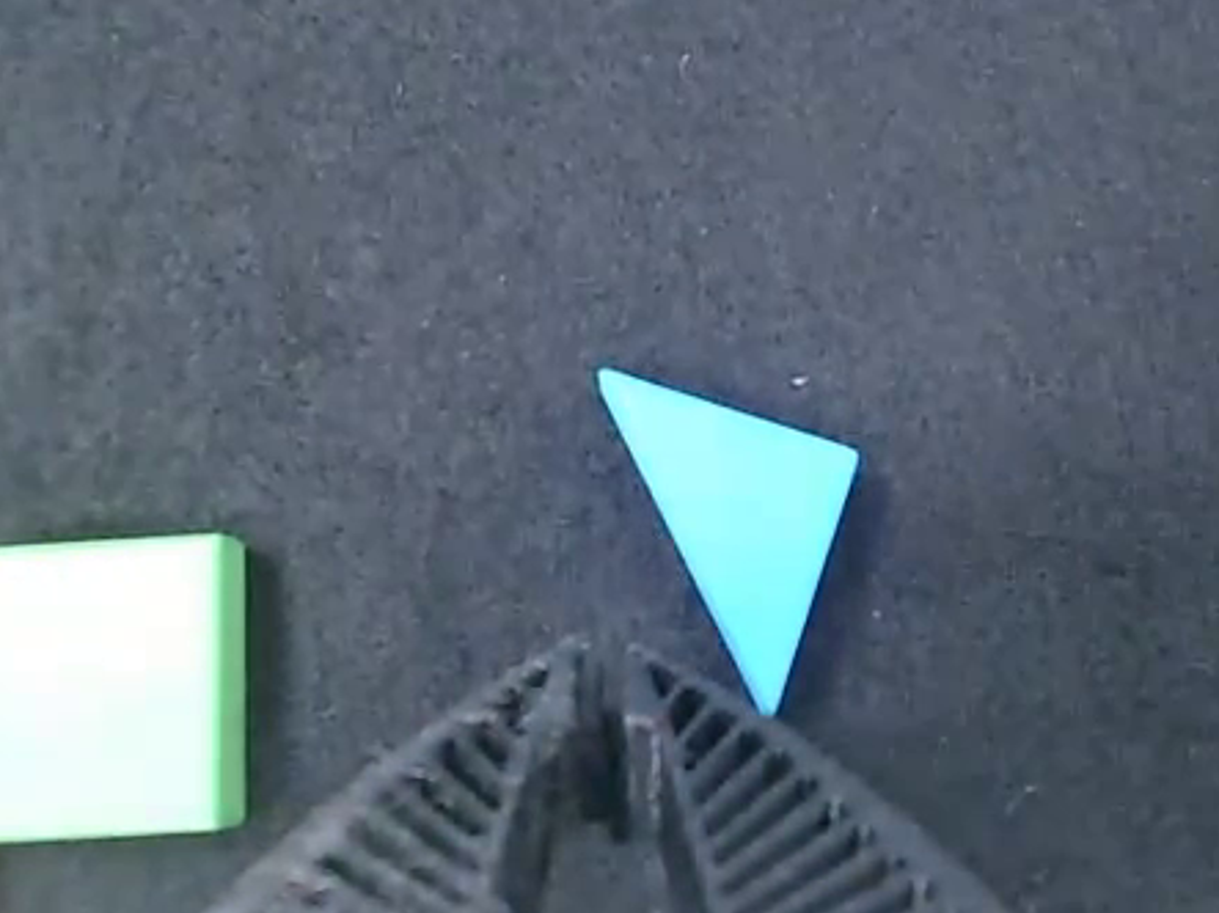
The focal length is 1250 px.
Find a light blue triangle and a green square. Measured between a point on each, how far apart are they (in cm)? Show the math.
Light blue triangle: pixel (747, 485), depth ≈ 15.3 cm
Green square: pixel (86, 661), depth ≈ 15.2 cm
Difference across the image ≈ 8.3 cm
Depth difference = 15.3 - 15.2 = 0.1 cm
Straight-line distance = sqrt(difference across the image^2 + depth difference^2) = sqrt(8.3^2 + 0.1^2) = 8.3 cm
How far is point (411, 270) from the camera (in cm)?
16.6
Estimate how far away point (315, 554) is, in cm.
16.1
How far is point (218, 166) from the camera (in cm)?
16.8
